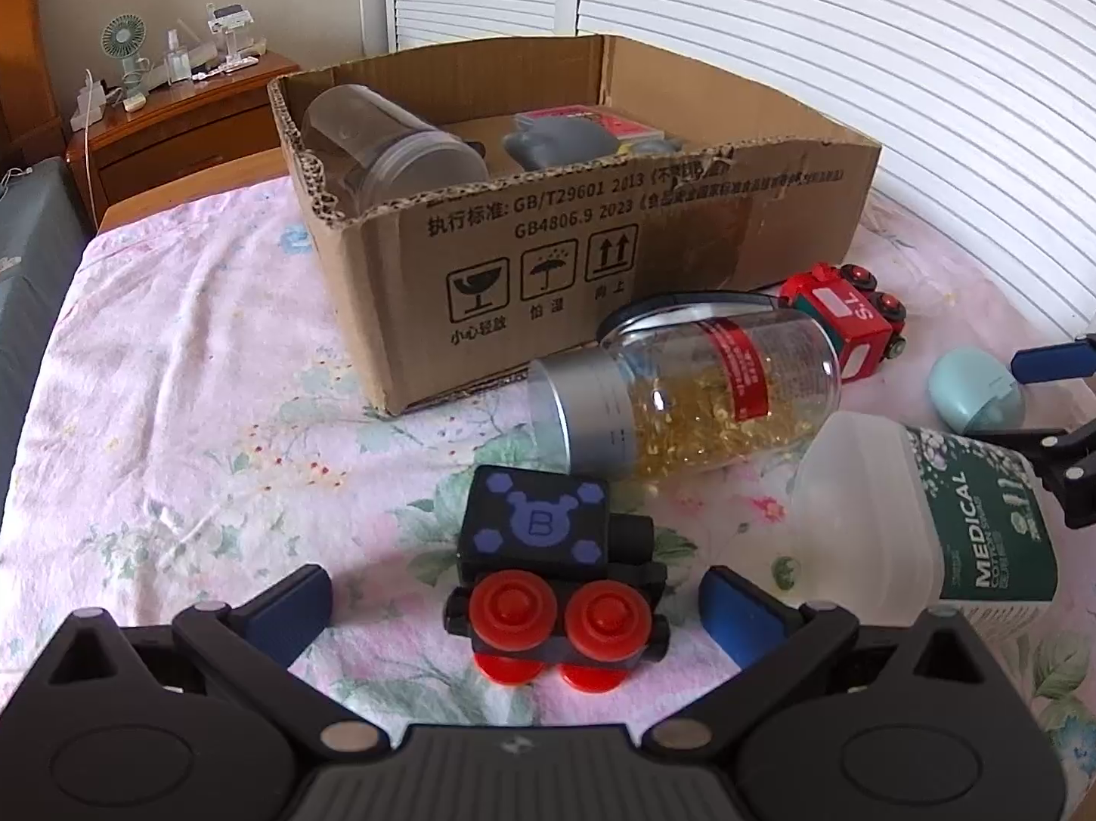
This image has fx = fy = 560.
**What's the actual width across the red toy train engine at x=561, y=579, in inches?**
Somewhere near 1.9 inches.

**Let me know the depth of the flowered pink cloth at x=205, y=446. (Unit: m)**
0.180 meters, roughly.

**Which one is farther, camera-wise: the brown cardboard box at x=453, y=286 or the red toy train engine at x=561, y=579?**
Probably the brown cardboard box.

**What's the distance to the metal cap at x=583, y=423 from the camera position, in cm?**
I'd estimate 14.2 centimeters.

